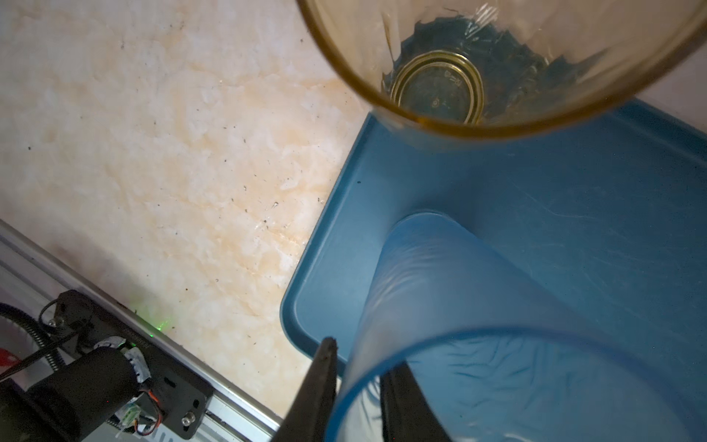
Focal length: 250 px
> The tray near x=585, y=200 - up or down from the tool axis in the wrist image?
Up
> How far does the hand need to go straight ahead to be even with the tray near x=585, y=200?
~9.4 cm
> The gripper needs to line up with the tray near x=585, y=200; what side-to-side move does that take?
Right: 15.5 cm
